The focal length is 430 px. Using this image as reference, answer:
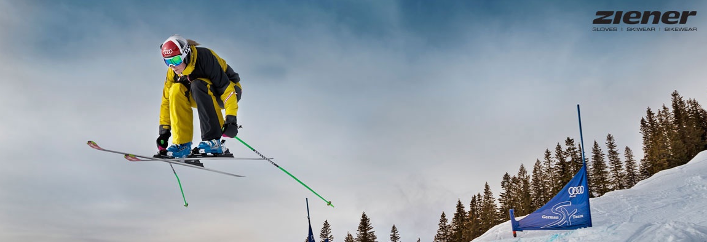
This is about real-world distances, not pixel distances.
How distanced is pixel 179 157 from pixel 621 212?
984 inches

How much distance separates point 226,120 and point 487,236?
2533 centimetres

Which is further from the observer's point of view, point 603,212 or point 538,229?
point 603,212

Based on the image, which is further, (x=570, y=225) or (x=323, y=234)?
(x=323, y=234)

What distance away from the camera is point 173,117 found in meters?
6.06

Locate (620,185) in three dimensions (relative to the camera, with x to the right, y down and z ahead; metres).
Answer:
(38.86, 9.33, 62.39)

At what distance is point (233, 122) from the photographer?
593 cm

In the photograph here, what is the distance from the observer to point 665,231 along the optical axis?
1016cm

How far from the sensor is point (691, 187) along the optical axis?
2645 centimetres

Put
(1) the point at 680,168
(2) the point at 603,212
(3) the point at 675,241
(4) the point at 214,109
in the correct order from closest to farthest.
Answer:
(4) the point at 214,109 < (3) the point at 675,241 < (2) the point at 603,212 < (1) the point at 680,168

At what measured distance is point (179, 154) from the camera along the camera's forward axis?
242 inches

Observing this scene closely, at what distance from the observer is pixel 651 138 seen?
62.6 metres

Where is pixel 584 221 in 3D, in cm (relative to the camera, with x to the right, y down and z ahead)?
(769, 334, 1425)

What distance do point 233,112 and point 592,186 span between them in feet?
207

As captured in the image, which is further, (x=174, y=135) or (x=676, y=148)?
(x=676, y=148)

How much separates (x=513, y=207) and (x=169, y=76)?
59380mm

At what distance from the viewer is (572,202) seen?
14.5 metres

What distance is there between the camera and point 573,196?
14.5 m

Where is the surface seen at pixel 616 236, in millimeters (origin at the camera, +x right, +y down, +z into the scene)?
(6562, 2889, 10683)

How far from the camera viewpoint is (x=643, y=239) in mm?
10246

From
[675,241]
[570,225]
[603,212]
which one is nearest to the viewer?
[675,241]

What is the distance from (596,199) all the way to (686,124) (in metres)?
44.2

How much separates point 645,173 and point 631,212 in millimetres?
47761
